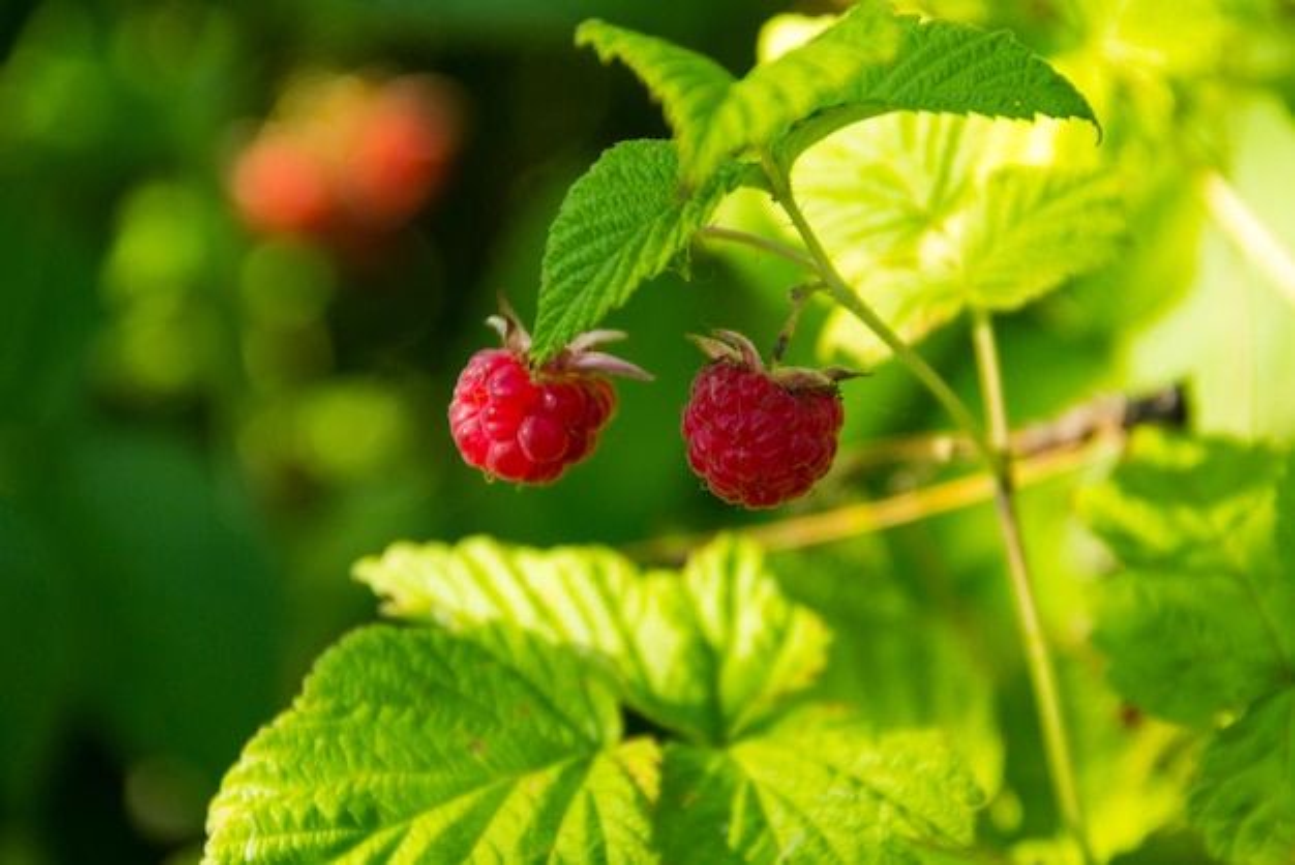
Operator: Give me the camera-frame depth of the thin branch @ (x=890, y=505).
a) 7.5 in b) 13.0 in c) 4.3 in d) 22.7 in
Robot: b
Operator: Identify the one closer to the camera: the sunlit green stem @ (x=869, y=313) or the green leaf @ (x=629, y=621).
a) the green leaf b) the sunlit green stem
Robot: b
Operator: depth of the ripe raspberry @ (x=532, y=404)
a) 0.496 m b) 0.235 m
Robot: b
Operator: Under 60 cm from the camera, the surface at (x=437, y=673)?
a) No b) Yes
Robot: b
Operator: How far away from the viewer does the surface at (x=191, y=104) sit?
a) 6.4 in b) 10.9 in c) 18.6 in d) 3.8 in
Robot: c
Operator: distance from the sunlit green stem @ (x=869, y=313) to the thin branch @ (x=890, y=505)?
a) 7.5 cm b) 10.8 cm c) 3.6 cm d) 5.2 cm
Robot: b
